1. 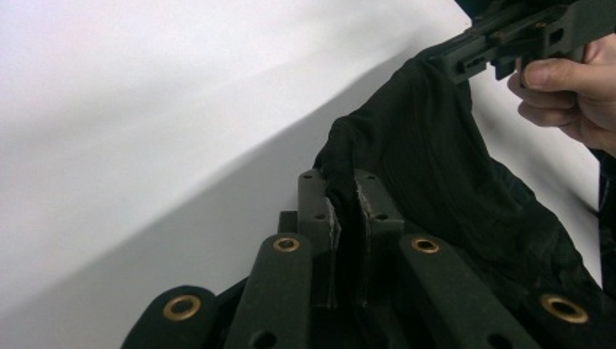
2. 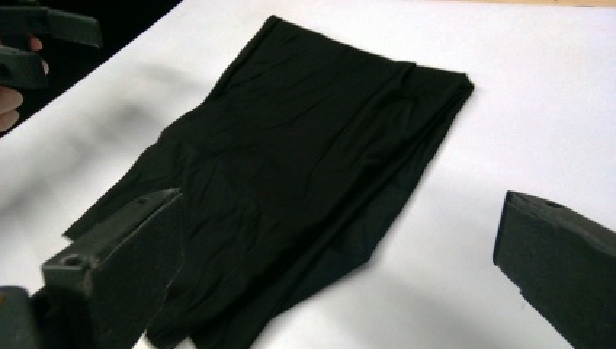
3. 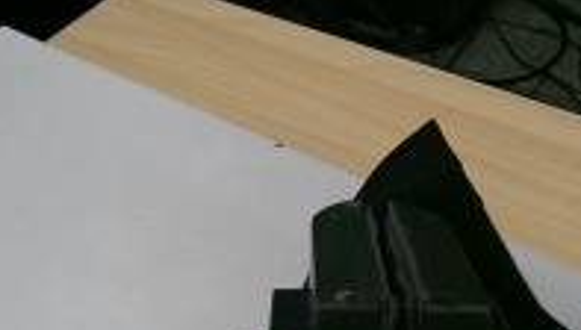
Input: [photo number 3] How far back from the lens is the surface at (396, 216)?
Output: 10.6 centimetres
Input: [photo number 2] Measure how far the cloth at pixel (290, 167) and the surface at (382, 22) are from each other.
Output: 19.5 centimetres
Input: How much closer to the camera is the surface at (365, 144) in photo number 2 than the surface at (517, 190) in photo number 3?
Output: 5.0 centimetres
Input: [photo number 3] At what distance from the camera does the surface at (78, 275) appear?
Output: 24.5 centimetres
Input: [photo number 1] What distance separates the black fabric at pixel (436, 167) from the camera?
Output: 18.6 centimetres
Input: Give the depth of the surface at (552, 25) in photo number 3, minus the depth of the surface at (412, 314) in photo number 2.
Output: 121.7 centimetres
